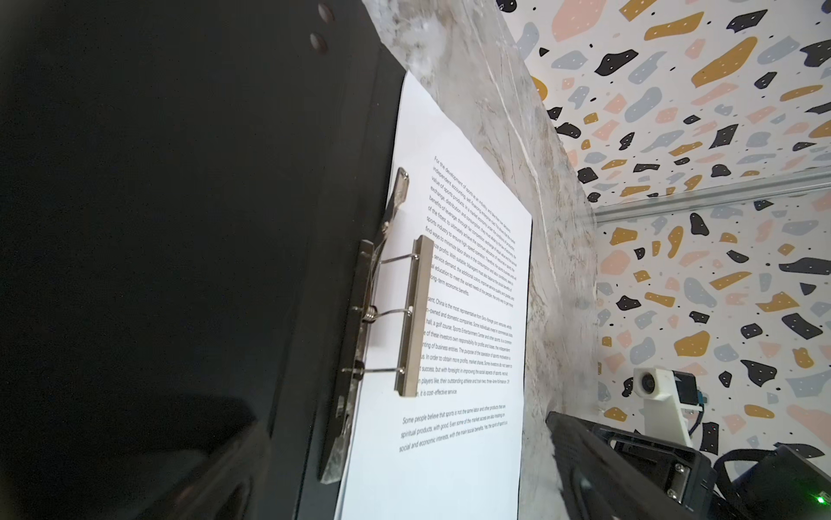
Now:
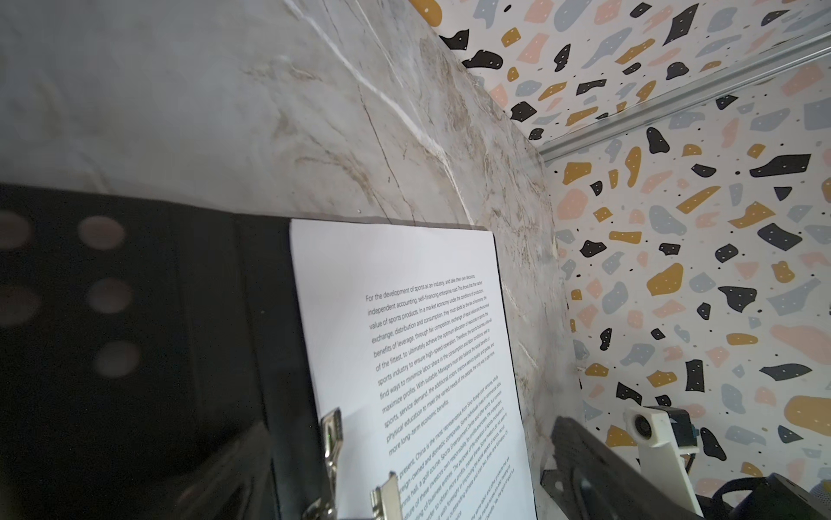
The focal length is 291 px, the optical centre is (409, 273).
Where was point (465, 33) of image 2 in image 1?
[559, 109]
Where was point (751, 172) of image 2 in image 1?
[780, 266]
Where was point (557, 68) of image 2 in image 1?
[621, 147]
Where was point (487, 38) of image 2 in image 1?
[574, 116]
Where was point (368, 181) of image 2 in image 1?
[504, 172]
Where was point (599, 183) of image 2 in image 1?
[642, 250]
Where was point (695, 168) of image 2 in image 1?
[730, 253]
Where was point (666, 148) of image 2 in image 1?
[706, 232]
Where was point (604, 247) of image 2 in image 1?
[639, 304]
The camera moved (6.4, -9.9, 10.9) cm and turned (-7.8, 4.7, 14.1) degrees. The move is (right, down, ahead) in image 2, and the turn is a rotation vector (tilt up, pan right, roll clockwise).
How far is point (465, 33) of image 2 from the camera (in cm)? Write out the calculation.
Match in image 1: (559, 109)
Lens distortion: small, but non-square pixels can throw off triangulation
Estimated depth ≈ 31.4 cm
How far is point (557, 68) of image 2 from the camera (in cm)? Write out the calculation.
Match in image 1: (621, 147)
Lens distortion: small, but non-square pixels can throw off triangulation
Estimated depth ≈ 39.0 cm
